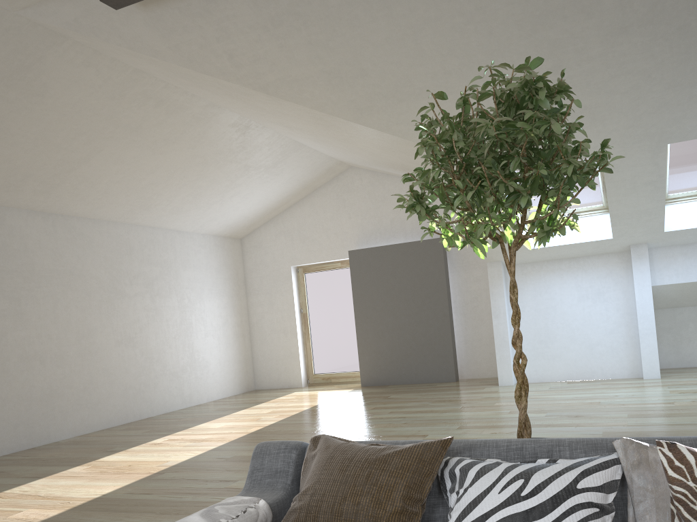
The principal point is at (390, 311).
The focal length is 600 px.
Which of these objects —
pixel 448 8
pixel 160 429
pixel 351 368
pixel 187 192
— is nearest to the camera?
pixel 448 8

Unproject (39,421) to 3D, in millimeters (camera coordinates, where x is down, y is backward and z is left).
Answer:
(1279, -7012, 4076)

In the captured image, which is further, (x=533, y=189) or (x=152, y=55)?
(x=152, y=55)

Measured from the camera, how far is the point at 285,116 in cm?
638

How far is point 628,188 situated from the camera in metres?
6.47

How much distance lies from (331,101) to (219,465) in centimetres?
331

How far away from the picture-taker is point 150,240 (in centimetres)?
891

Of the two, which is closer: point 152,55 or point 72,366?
point 152,55

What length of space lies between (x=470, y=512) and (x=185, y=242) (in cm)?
886

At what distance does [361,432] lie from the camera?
233 inches

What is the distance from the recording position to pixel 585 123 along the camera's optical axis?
18.0 feet

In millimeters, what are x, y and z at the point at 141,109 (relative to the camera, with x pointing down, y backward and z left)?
(-2114, -6336, 2612)

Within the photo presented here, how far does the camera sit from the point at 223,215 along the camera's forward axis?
9722 millimetres

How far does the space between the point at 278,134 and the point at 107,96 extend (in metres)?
2.54

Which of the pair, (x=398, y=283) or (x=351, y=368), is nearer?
(x=398, y=283)

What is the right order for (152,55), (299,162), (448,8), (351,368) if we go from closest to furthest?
(448,8), (152,55), (299,162), (351,368)

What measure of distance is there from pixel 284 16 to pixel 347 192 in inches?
225

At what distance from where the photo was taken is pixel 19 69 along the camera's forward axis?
16.8 feet

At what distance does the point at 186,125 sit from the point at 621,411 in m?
5.63

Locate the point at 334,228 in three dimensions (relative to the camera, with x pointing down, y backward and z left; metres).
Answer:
(-1.42, -10.34, 0.95)

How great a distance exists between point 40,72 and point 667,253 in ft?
23.4

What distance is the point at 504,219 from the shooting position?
7.01 feet

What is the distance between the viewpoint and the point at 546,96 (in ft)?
6.61
